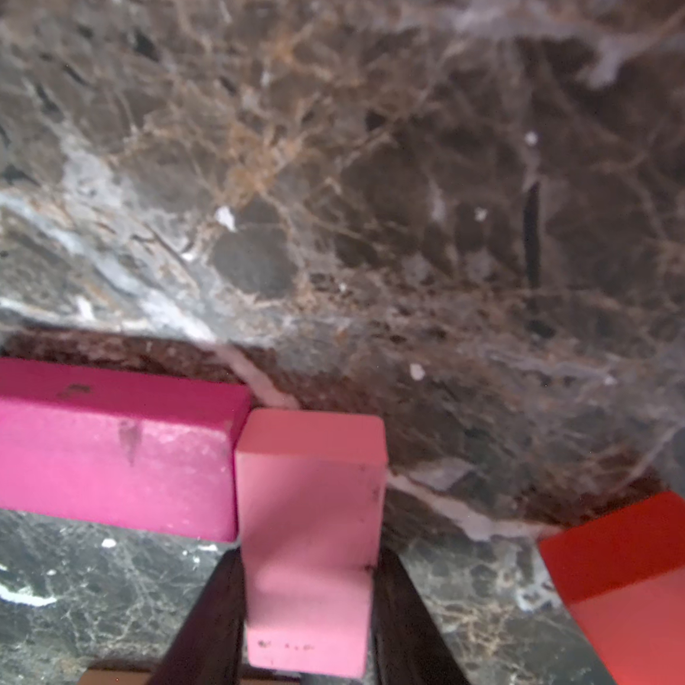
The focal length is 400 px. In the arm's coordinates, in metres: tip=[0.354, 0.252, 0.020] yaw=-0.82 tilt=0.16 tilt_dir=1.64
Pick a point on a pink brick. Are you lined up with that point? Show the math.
Pink brick: at (309, 510)
Where the gripper would land: (306, 566)
Error right in the image ~ 0.001 m
Error up in the image ~ 0.024 m
Image right, in the arm's axes = (cos(yaw), sin(yaw)) = (cos(-0.82), sin(-0.82)) = (0.682, -0.731)
Image up, in the arm's axes = (-sin(yaw), cos(yaw)) = (0.731, 0.682)
Move = error right * image right + error up * image up = 0.001 * (0.682, -0.731) + 0.024 * (0.731, 0.682) = (0.018, 0.016) m
Goal = tip + move = (0.354, 0.252) + (0.018, 0.016) = (0.372, 0.268) m
Length of the move = sqrt(0.018**2 + 0.016**2) = 0.024 m
Lined up (within 0.02 m)? 0.024 >= 0.02, so no
